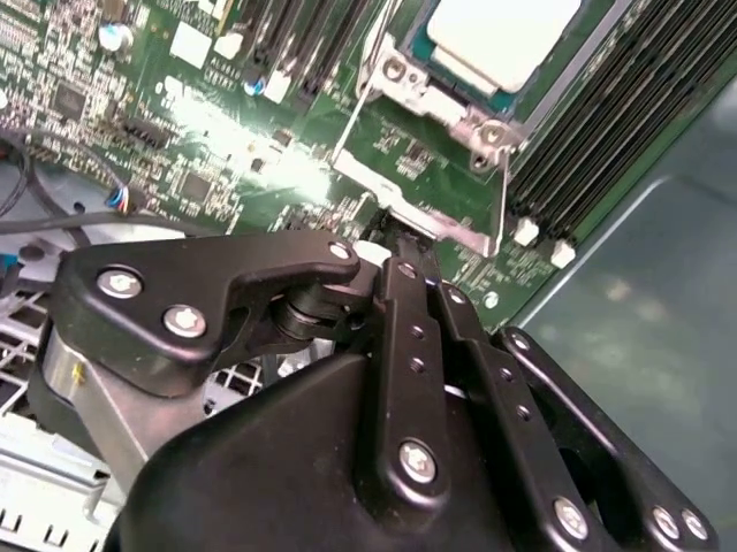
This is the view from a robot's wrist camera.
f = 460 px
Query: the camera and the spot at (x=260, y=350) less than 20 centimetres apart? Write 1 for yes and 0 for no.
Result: 1
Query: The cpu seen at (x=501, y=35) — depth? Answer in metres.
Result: Approx. 0.164 metres
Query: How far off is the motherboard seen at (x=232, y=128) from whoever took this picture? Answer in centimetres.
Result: Approx. 19.0 centimetres
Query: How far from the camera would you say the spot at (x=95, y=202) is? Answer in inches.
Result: Approx. 8.7 inches
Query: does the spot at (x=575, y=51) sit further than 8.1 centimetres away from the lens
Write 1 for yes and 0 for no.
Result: 1
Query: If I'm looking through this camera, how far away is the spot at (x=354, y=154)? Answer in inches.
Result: Approx. 7.6 inches
